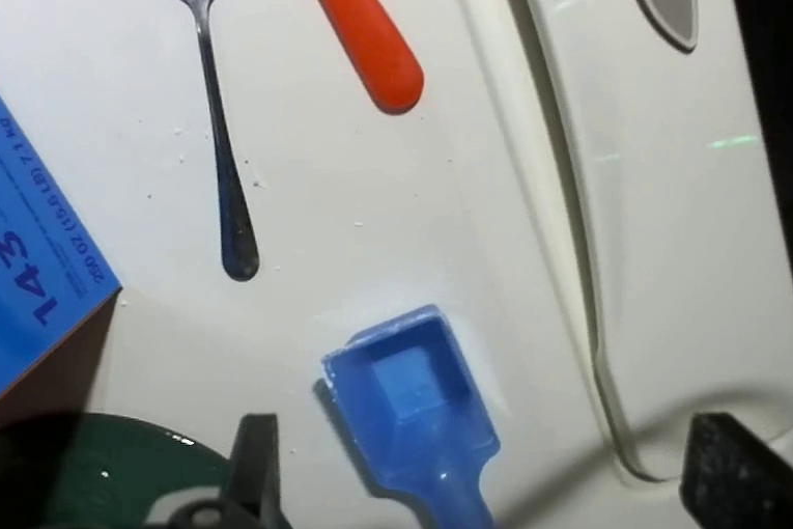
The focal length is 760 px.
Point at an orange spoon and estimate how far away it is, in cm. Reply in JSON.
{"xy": [372, 40], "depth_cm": 31.8}
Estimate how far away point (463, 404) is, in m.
0.37
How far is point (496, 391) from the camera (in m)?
0.38
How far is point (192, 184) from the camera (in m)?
0.36
